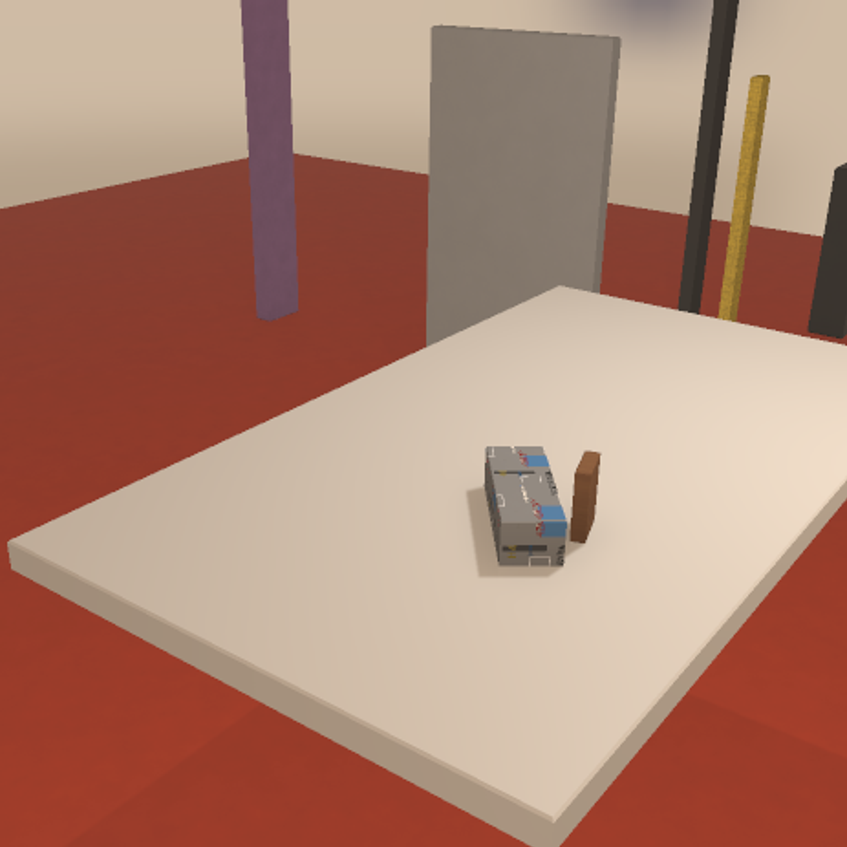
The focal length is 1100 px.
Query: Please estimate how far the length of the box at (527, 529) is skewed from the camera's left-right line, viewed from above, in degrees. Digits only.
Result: 88
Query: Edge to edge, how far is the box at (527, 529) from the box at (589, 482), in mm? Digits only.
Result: 11
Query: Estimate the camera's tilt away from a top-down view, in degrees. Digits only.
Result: 66
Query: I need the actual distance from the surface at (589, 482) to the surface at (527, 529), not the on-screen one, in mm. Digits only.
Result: 68
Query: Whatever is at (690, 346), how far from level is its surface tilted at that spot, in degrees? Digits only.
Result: 0
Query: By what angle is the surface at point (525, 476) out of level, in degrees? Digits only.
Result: 0
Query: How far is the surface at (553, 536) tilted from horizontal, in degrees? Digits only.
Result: 90
